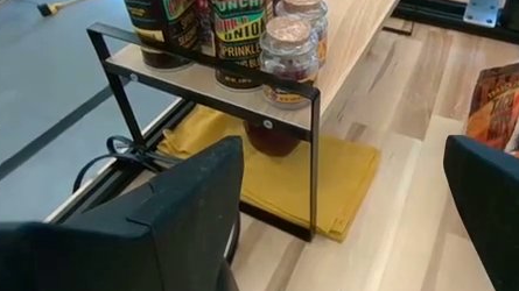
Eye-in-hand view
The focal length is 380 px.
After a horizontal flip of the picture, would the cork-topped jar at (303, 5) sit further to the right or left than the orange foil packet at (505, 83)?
right
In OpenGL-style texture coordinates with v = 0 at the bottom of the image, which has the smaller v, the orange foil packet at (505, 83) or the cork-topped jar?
the orange foil packet
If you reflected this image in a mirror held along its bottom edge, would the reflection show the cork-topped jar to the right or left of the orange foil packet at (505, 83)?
left
